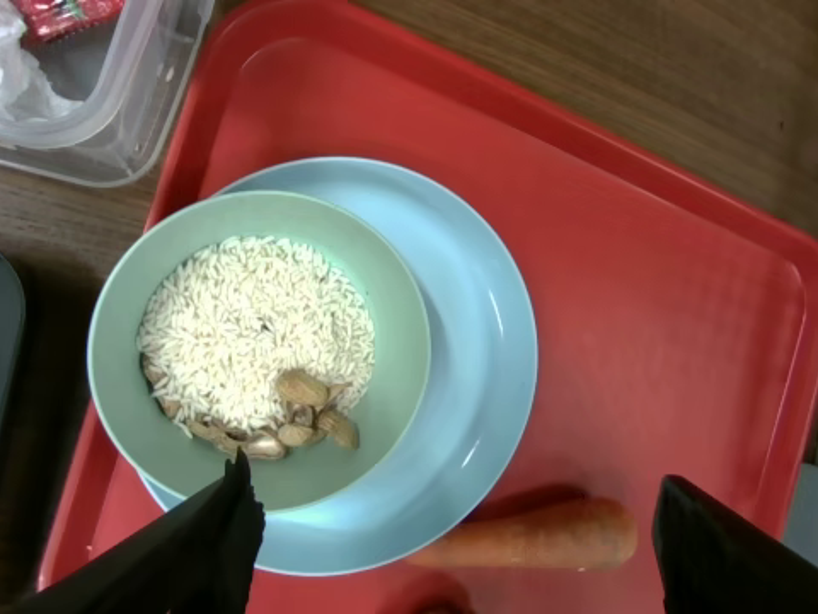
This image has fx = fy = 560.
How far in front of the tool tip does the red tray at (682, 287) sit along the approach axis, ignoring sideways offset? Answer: 9.3 in
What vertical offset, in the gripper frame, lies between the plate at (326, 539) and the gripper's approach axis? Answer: down by 5.4 in
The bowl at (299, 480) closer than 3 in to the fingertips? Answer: nope
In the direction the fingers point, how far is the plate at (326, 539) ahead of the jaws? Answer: 4.4 in
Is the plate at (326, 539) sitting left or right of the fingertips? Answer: left
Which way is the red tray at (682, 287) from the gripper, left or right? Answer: right
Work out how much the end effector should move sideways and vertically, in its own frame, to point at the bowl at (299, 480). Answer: left by 2.4 in / down by 3.3 in
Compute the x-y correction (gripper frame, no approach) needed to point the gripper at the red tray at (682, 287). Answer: right by 5.4 in / down by 2.5 in
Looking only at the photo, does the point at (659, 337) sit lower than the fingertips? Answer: nope
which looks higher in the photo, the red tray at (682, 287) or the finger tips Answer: the red tray at (682, 287)
